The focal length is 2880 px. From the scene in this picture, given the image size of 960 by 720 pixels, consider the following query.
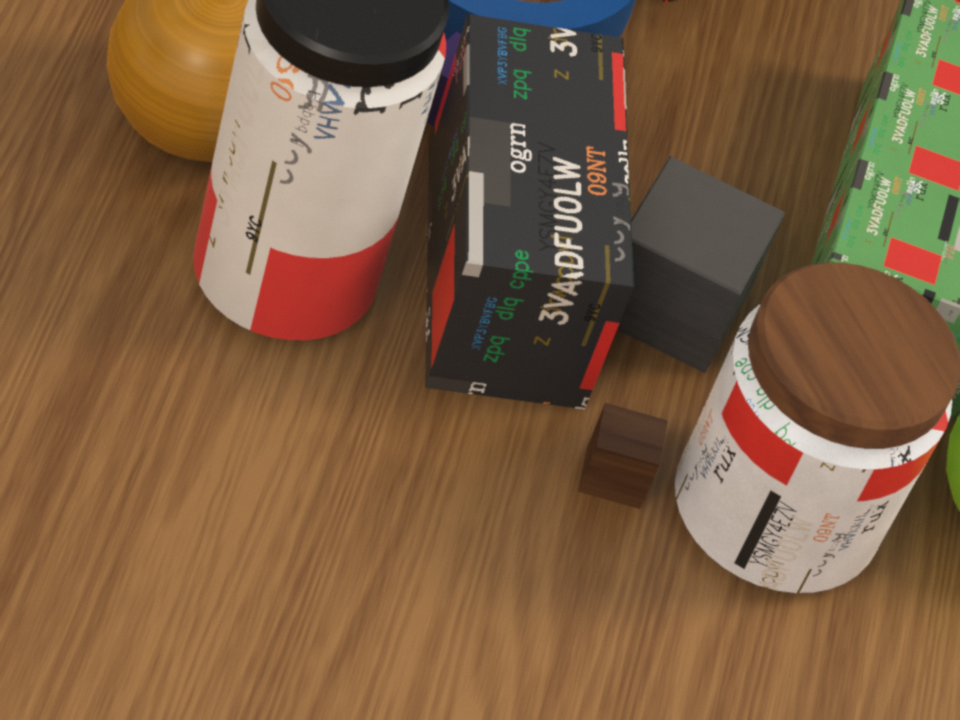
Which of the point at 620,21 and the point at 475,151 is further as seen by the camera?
the point at 620,21

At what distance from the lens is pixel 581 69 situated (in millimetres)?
1068

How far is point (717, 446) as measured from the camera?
99.9cm

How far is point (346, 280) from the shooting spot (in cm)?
102.7

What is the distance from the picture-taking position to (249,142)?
98.1 centimetres

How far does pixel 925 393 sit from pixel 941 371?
13 millimetres

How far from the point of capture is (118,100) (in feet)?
3.520

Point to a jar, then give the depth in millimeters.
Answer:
(817,427), 959 millimeters

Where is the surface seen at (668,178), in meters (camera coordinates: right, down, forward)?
(0.071, -0.068, 1.077)

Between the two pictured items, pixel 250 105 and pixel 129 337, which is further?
pixel 129 337

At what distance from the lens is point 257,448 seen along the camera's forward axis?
40.14 inches

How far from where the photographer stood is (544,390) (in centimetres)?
105.3

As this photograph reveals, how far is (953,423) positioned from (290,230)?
27.4cm

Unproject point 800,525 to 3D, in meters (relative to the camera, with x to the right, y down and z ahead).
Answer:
(0.110, 0.057, 0.992)

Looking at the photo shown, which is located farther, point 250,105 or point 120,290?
point 120,290

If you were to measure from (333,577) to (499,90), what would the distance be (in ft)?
0.630

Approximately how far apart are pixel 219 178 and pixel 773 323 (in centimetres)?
20.1

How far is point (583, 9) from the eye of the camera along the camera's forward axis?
1160 millimetres

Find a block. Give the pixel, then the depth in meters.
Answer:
(694, 261), 1.054 meters
